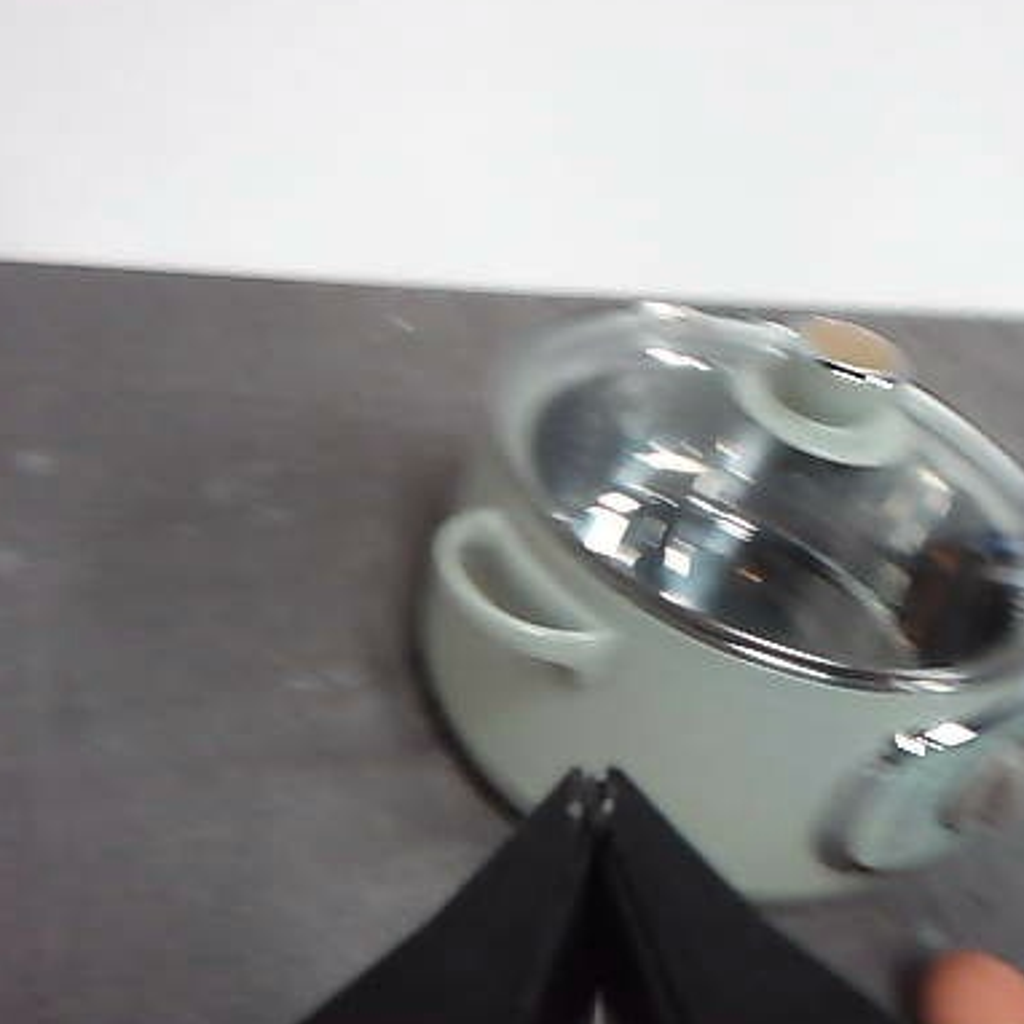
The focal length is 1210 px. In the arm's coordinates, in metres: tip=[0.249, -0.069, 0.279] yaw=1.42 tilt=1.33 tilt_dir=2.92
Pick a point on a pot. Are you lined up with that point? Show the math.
Pot: at (655, 711)
Spot straight below the gripper: below the picture
Offset right in the picture: about 0.062 m
Offset up in the picture: about 0.200 m
Picture right, in the arm's axes = (cos(yaw), sin(yaw)) = (cos(1.42), sin(1.42)) = (0.150, 0.989)
Picture up, in the arm's axes = (-sin(yaw), cos(yaw)) = (-0.989, 0.150)
Move = offset right * picture right + offset up * picture up = 0.062 * (0.150, 0.989) + 0.200 * (-0.989, 0.150) = (-0.189, 0.091) m
New position = tip + move = (0.249, -0.069) + (-0.189, 0.091) = (0.060, 0.022) m
Length of the move = sqrt((-0.189)^2 + 0.091^2) = 0.210 m
Lined up (within 0.02 m)? 0.210 >= 0.02, so no
